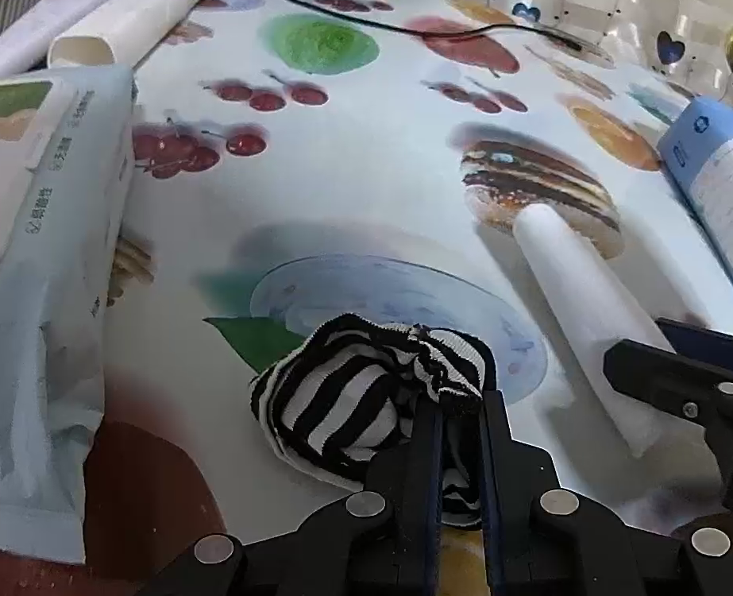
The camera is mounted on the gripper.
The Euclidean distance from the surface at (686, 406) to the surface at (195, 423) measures 14.6 cm.
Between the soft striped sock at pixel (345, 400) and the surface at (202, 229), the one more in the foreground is the soft striped sock at pixel (345, 400).
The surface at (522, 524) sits 7.3 cm from the camera.
